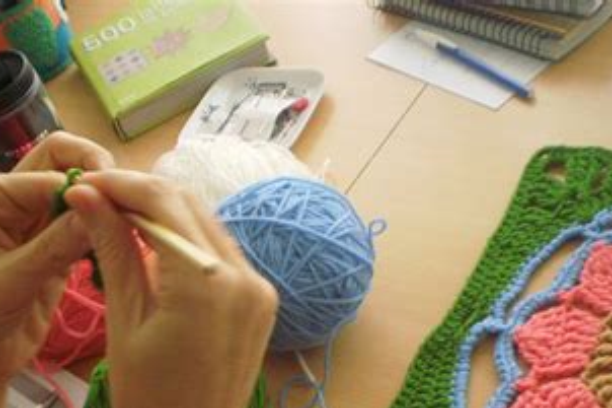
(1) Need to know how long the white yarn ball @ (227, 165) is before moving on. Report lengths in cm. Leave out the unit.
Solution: 9.9
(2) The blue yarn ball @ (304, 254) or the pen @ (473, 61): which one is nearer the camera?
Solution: blue yarn ball
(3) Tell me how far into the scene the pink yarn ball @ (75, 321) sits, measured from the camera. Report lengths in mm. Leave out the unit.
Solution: 798
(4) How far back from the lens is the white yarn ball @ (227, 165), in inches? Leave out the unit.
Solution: 31.2
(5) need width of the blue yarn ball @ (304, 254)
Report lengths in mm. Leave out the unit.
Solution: 97
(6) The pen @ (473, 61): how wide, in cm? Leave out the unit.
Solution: 0.9
